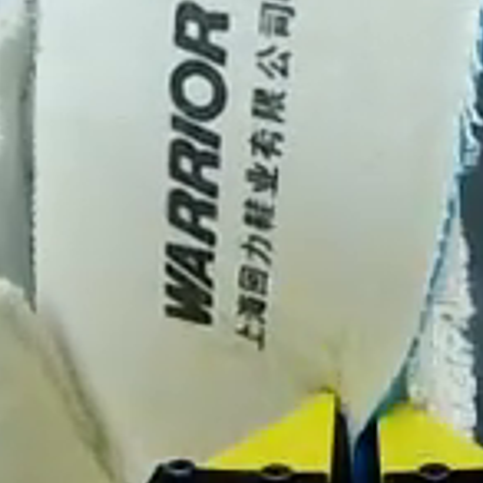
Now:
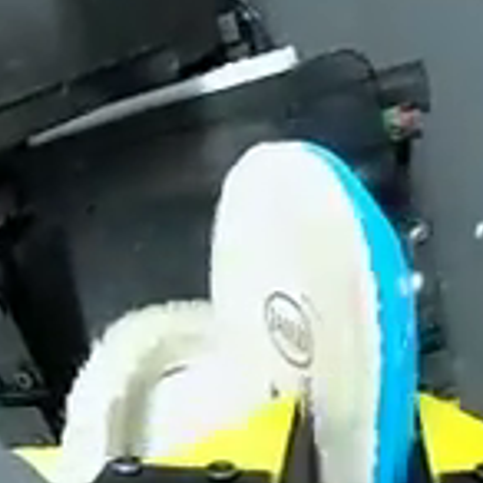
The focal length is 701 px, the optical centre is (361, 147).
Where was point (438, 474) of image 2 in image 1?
on the gripper
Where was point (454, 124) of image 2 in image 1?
out of view
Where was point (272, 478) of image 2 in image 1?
on the gripper
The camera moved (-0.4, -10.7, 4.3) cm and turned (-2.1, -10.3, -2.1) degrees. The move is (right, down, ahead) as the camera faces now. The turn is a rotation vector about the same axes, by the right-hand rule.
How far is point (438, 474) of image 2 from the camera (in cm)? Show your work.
Match in image 1: it moves with the camera, so can't triangulate
Depth: about 9.2 cm
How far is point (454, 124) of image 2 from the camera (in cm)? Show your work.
Match in image 1: out of view, so can't triangulate
Depth: about 19.4 cm
